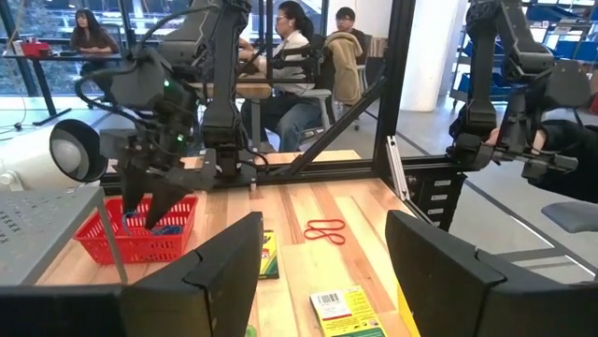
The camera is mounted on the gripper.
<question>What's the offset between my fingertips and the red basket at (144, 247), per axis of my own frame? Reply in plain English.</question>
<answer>Relative to the gripper's fingertips, the red basket at (144, 247) is positioned 237 mm left, 196 mm down and 274 mm forward.</answer>
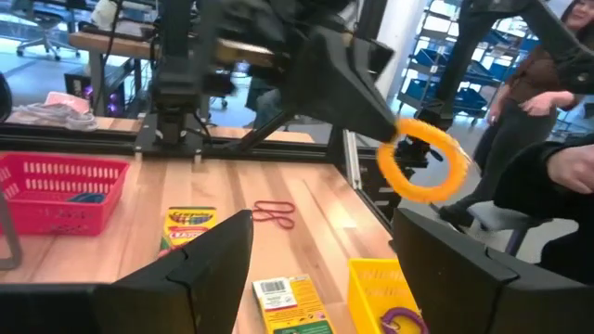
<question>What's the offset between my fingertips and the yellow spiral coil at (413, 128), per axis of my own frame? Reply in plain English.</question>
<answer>Relative to the gripper's fingertips, the yellow spiral coil at (413, 128) is positioned 60 mm right, 16 mm up and 87 mm forward.</answer>
